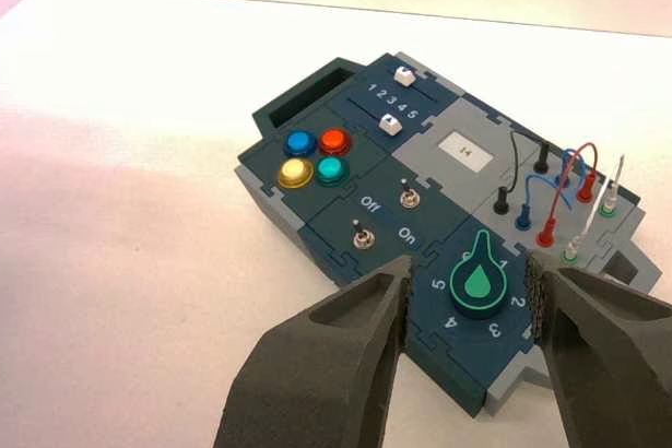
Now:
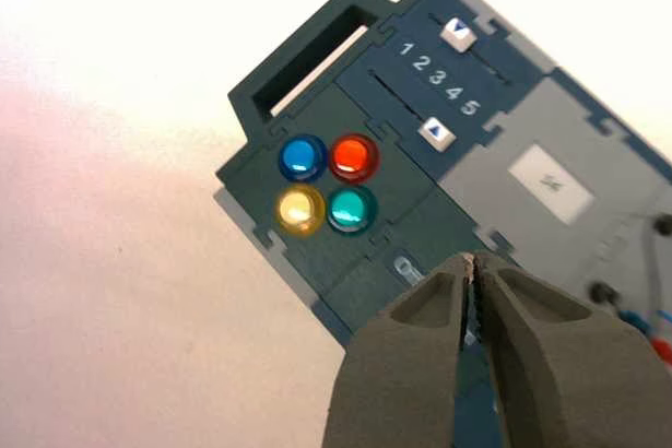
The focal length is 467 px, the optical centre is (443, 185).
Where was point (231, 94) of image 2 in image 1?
[254, 114]
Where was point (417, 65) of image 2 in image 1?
[379, 94]
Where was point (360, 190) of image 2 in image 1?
[338, 159]
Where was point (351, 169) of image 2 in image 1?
[333, 147]
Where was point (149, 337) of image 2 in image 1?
[148, 313]
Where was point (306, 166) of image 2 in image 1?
[303, 147]
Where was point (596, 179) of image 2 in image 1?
[493, 148]
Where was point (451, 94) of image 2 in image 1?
[400, 108]
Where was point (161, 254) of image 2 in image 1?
[170, 250]
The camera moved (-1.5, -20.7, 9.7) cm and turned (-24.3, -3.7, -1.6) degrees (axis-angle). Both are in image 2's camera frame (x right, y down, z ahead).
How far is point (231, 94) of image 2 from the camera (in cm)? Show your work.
Same point in image 1: (254, 114)
Lens distortion: small
Without the rotation = (254, 114) rotated by (24.3, 3.7, 1.6) degrees = (264, -118)
Shift in y = -118 - 94 = -212 px
Pixels from centre = -118 - 185 = -303 px
Depth = (focal length × move down - pixels from centre × move ahead) / shift = (467 × (-20.7) - (-303) × 9.7) / (-212) = (-9666.9 - (-2939.1)) / (-212) = -6727.8 / (-212) = 31.7 cm
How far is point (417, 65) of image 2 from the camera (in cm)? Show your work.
Same point in image 1: (379, 94)
Lens distortion: small
Without the rotation = (379, 94) rotated by (24.3, 3.7, 1.6) degrees = (406, -146)
Shift in y = -146 - 65 = -211 px
Pixels from centre = -146 - 185 = -331 px
Depth = (focal length × move down - pixels from centre × move ahead) / shift = (467 × (-20.7) - (-331) × 9.7) / (-211) = (-9666.9 - (-3210.7)) / (-211) = -6456.2 / (-211) = 30.6 cm
